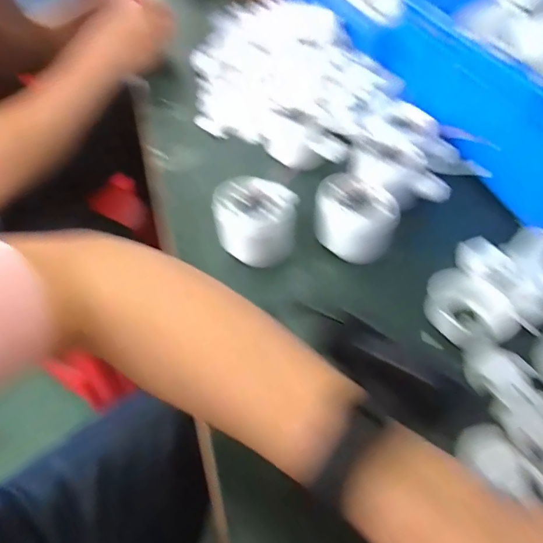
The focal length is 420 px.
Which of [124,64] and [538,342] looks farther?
[124,64]

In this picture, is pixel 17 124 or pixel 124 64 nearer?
pixel 17 124

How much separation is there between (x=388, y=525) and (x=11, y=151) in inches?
21.49

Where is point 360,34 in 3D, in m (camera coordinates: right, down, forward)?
(0.123, -0.328, 0.577)

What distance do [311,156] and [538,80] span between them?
21.8cm

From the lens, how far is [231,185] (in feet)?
1.210

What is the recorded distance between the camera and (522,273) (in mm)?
367

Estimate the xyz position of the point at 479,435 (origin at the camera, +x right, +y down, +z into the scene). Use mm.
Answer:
(139, 109, 278)

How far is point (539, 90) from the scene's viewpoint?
0.351m

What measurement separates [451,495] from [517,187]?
1.156ft

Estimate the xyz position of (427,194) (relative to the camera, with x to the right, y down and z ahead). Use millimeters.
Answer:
(154, -75, 410)

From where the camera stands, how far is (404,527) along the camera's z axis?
0.151 metres

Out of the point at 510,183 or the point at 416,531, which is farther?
the point at 510,183

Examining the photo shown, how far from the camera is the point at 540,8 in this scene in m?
0.486

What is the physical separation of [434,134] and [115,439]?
0.495 m

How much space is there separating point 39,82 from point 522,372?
595mm

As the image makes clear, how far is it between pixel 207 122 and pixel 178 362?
390mm

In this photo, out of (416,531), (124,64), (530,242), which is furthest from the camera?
(124,64)

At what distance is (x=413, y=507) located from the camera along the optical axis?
0.153 m

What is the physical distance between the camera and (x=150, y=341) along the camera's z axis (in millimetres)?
194

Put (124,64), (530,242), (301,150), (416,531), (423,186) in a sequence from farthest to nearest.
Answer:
(124,64) → (301,150) → (423,186) → (530,242) → (416,531)

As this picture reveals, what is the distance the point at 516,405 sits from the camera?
291 millimetres

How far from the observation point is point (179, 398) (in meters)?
0.200
